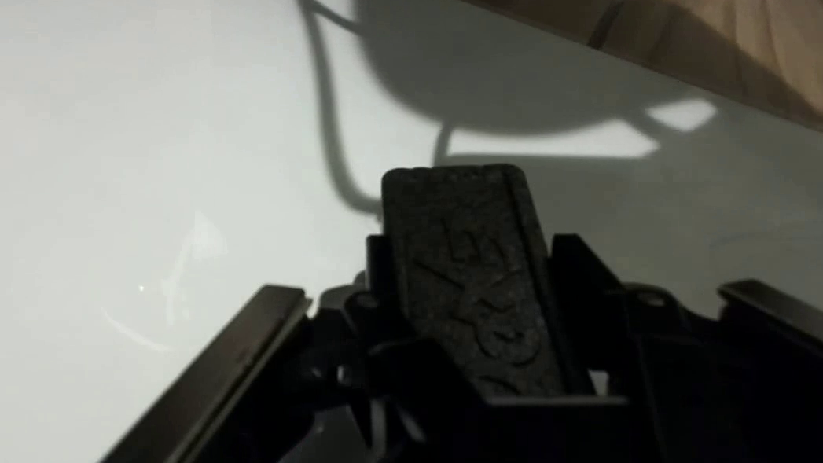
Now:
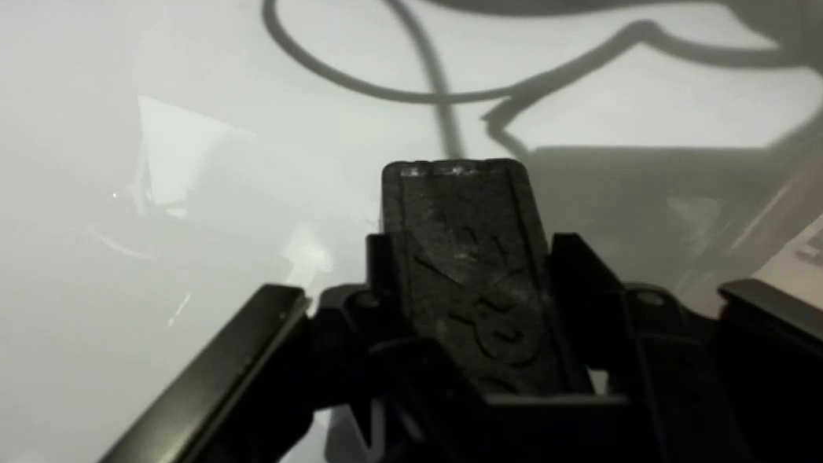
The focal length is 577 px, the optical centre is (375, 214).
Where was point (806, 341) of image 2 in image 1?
on the gripper
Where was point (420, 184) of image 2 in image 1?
moved
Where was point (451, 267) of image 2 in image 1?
moved
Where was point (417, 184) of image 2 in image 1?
moved
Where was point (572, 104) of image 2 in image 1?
hidden
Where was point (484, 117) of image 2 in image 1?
hidden
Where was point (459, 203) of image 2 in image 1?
moved
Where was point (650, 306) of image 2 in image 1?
on the gripper
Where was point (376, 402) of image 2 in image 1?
on the gripper
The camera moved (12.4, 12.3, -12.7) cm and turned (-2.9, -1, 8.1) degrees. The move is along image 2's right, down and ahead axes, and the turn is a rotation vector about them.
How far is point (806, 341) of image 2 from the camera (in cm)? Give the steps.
In image 1: it moves with the camera, so can't triangulate
Depth ≈ 11.0 cm
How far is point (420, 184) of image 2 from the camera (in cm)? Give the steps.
In image 1: it moved, so can't triangulate
Depth ≈ 17.5 cm
